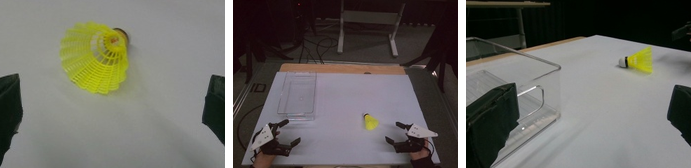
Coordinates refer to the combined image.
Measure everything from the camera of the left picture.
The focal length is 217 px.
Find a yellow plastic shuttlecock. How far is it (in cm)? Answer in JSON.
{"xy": [97, 57], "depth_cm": 21.7}
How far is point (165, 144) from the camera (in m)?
0.159
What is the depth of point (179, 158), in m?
0.151
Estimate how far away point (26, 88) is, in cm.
20.2
